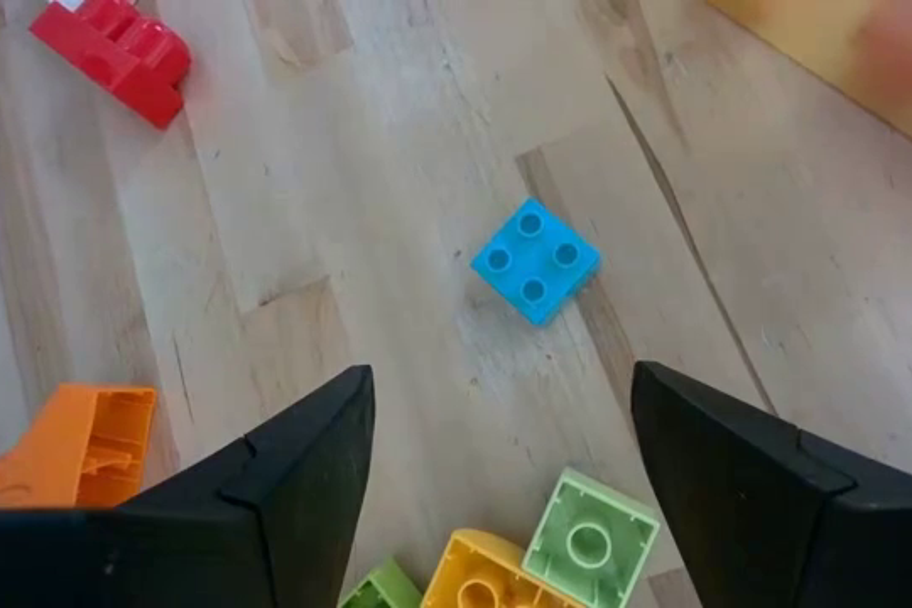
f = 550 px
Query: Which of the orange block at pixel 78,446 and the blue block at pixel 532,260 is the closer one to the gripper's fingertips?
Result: the blue block
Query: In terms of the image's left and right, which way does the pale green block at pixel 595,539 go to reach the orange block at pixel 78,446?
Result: left
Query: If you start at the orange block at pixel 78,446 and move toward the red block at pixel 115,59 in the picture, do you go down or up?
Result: up
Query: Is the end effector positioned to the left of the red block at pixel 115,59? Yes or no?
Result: no
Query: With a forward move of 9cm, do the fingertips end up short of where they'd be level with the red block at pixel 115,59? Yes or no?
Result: yes
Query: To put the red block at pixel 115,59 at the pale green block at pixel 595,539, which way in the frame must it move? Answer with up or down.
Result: down
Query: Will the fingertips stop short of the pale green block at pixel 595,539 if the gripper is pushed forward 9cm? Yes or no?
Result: no
